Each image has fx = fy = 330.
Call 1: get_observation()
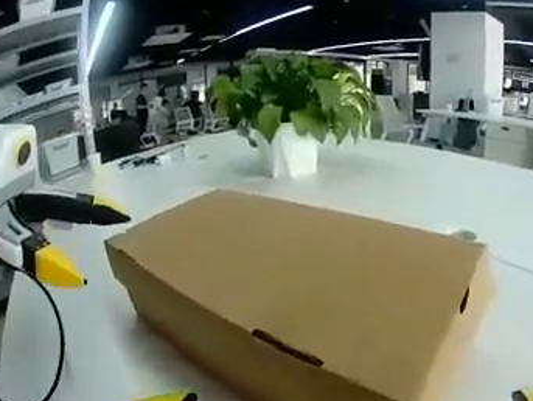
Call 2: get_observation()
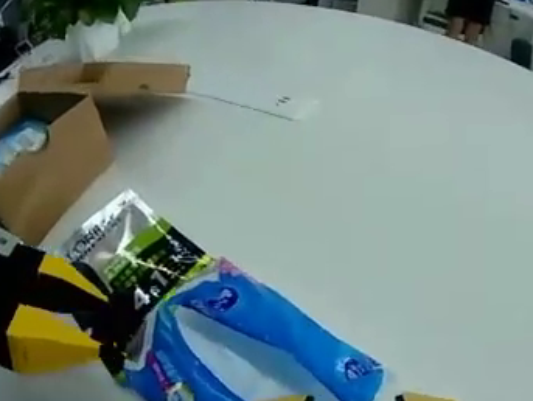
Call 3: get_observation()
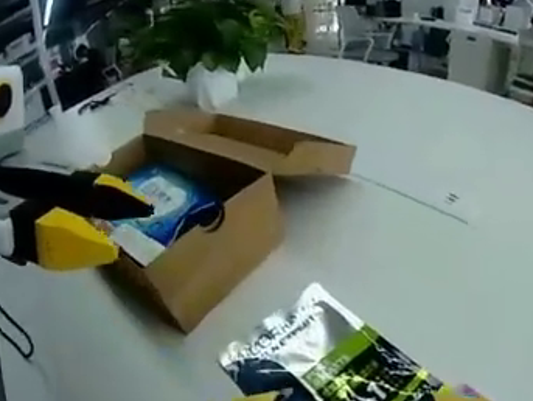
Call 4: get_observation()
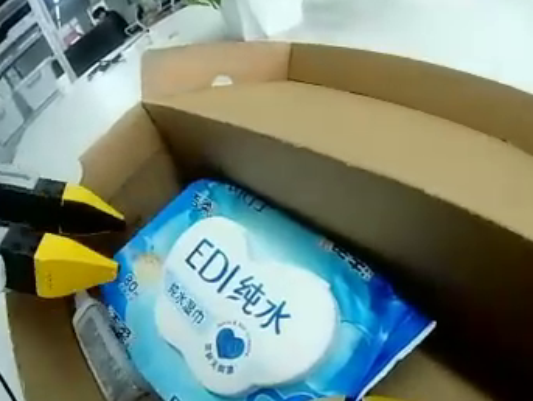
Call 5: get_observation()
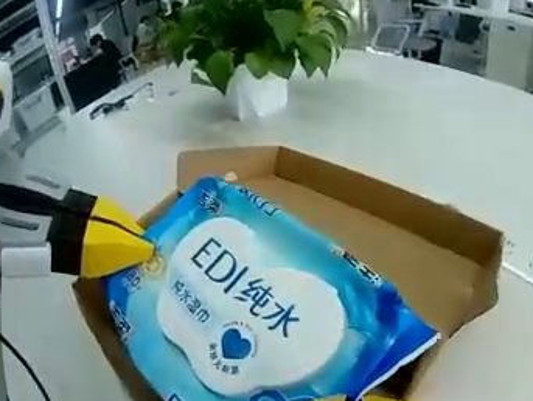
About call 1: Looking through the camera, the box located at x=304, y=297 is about 0.17m away.
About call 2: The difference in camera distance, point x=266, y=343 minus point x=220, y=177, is -0.18m.
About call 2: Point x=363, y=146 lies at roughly 0.34m from the camera.
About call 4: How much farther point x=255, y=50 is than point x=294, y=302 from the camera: 0.14m.
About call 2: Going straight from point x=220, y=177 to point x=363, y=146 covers 0.15m.
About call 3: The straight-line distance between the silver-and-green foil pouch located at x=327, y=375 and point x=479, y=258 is 0.21m.
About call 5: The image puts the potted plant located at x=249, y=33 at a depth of 0.52m.
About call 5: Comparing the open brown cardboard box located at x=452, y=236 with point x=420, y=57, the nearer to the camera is the open brown cardboard box located at x=452, y=236.
